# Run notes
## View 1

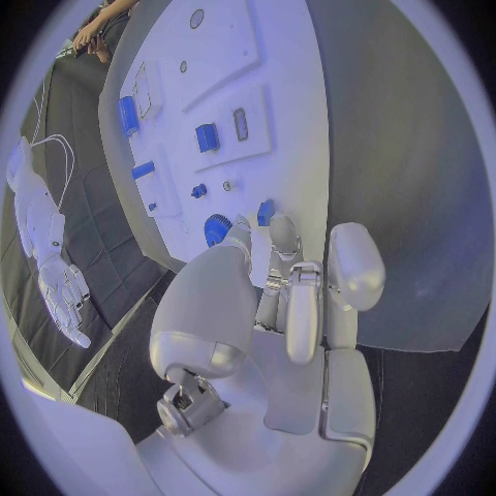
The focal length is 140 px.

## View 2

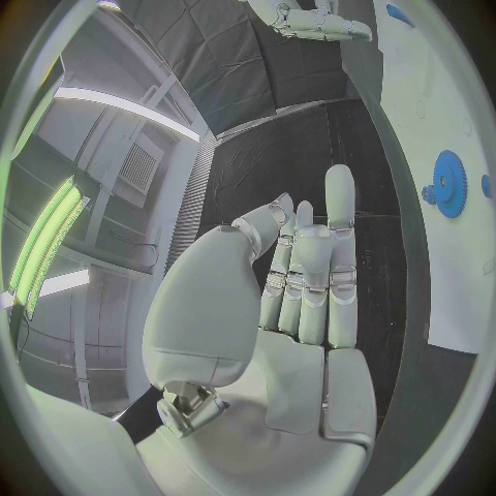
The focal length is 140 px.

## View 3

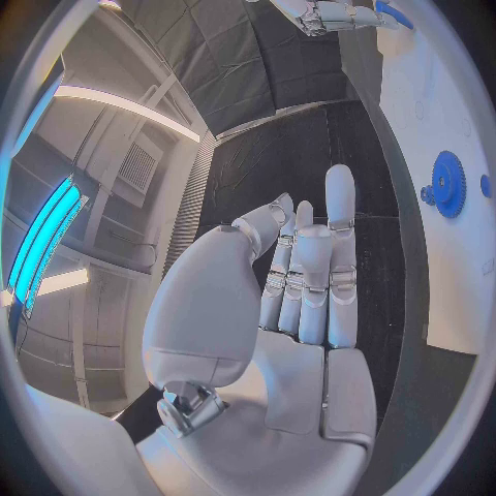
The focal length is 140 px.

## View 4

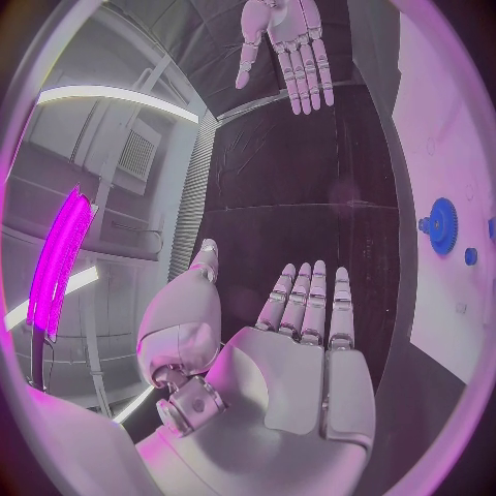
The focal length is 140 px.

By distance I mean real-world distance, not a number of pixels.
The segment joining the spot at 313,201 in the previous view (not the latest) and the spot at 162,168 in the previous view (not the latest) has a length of 1.998 m.
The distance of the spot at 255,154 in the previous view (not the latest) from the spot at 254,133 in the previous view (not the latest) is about 0.257 m.
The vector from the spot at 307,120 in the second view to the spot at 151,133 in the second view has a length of 1.930 m.
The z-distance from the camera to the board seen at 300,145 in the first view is 0.104 m.
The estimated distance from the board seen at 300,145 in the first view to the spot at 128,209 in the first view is 0.649 m.
